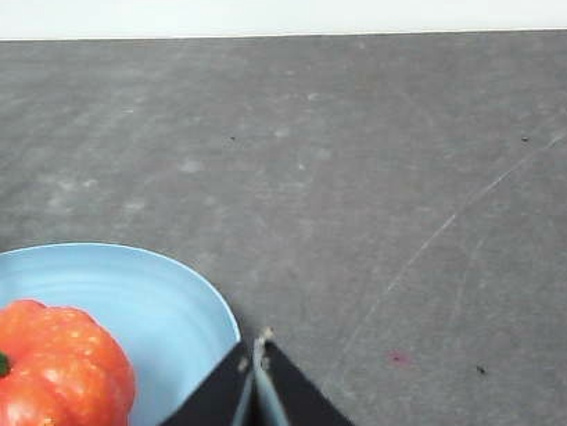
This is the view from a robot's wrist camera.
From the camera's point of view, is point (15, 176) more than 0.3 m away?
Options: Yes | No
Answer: Yes
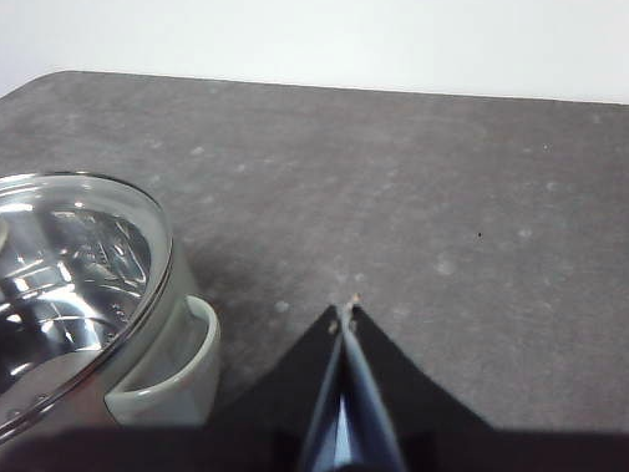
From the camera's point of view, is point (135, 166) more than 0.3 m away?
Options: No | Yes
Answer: Yes
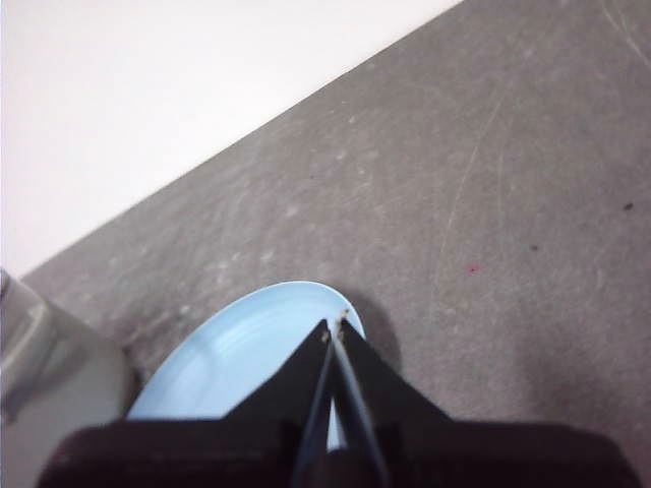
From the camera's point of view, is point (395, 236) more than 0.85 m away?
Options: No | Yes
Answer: No
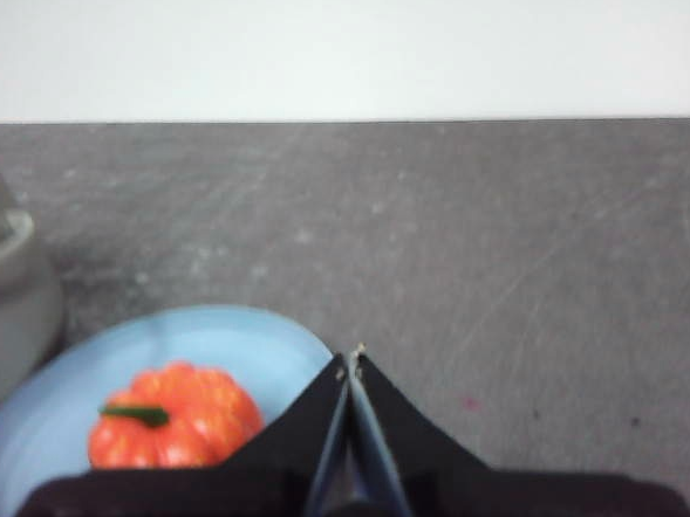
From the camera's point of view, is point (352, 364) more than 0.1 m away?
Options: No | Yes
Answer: Yes
